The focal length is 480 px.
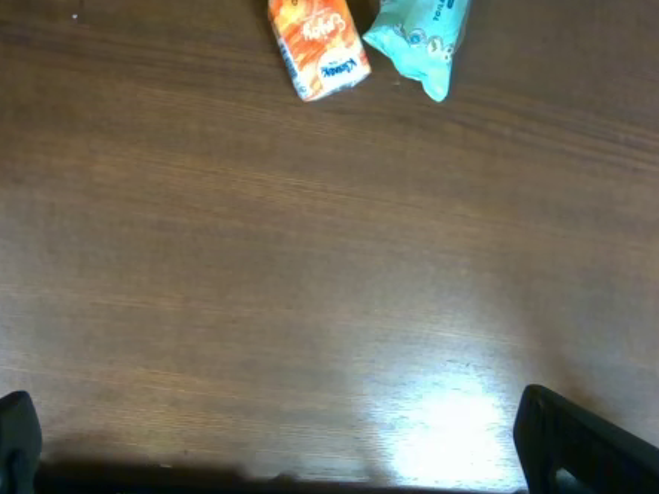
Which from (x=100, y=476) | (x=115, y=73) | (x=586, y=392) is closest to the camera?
(x=115, y=73)

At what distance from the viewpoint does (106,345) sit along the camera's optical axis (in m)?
0.36

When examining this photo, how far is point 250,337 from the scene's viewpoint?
38.8cm

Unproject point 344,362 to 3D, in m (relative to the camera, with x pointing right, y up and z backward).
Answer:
(0.011, -0.097, -0.411)

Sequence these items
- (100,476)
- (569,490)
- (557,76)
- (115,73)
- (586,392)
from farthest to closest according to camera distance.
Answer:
1. (586,392)
2. (557,76)
3. (100,476)
4. (115,73)
5. (569,490)

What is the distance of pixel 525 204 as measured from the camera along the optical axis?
43.4cm

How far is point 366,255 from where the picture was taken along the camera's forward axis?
40.4 cm

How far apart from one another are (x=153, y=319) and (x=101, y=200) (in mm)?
100

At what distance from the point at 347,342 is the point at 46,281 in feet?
0.79

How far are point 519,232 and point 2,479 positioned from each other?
16.68 inches

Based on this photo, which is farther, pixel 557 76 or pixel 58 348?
pixel 557 76

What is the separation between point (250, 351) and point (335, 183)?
0.15 metres

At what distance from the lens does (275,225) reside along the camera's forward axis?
1.252 ft

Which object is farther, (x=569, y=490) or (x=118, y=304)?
(x=118, y=304)

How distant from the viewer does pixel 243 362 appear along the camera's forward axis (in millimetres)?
389

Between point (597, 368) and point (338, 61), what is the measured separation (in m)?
0.37

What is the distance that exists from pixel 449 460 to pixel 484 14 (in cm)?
38.5

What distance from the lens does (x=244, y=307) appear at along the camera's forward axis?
1.259ft

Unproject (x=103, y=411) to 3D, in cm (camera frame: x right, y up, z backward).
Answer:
(-17.9, -13.0, -36.5)

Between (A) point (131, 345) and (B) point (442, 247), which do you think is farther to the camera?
(B) point (442, 247)

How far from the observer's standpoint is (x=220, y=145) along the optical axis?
0.36 m

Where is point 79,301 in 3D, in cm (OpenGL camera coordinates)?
(-19.1, -4.2, -35.1)

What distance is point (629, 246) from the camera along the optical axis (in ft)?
1.53
